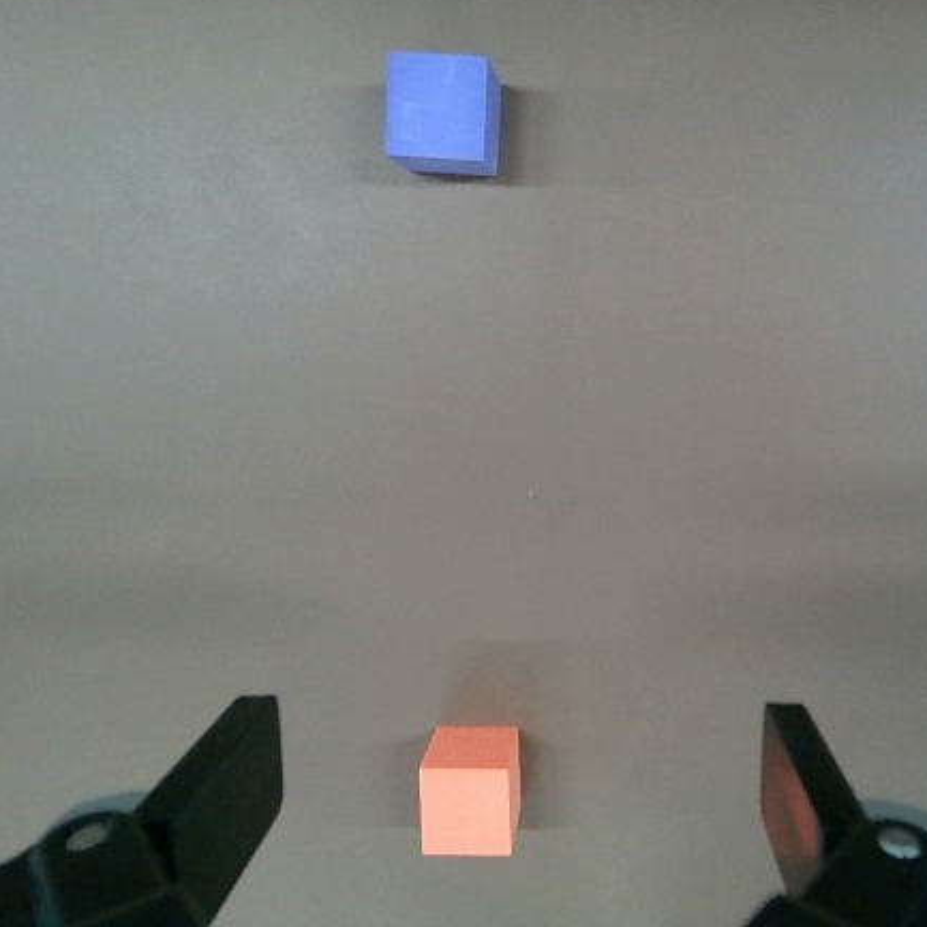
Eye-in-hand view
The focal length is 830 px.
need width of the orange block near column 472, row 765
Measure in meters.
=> Maybe 0.065 meters.
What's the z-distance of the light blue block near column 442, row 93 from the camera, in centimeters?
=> Looks like 48.5 centimeters.
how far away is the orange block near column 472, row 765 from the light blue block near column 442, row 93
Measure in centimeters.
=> It comes to 42.9 centimeters.
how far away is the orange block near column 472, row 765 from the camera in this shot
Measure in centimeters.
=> Roughly 55.2 centimeters from the viewpoint.
